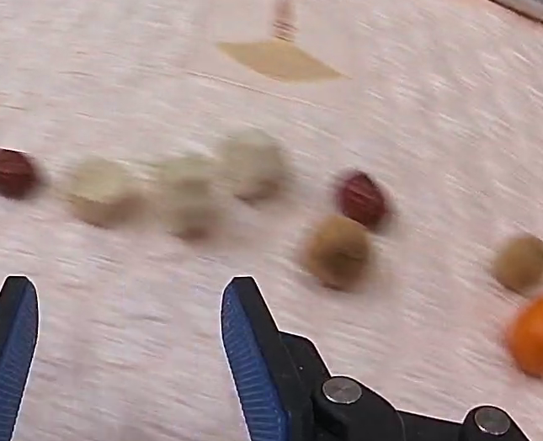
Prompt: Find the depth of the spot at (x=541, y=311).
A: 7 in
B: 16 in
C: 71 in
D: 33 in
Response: A

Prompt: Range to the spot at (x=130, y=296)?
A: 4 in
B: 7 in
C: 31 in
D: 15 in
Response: B

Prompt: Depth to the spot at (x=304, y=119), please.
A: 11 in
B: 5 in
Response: A

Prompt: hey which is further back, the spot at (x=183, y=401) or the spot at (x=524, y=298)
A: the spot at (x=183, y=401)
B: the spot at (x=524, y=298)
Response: B

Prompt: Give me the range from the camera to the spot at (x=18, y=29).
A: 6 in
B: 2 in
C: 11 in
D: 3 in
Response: C

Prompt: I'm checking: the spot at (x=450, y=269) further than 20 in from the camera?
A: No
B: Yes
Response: A

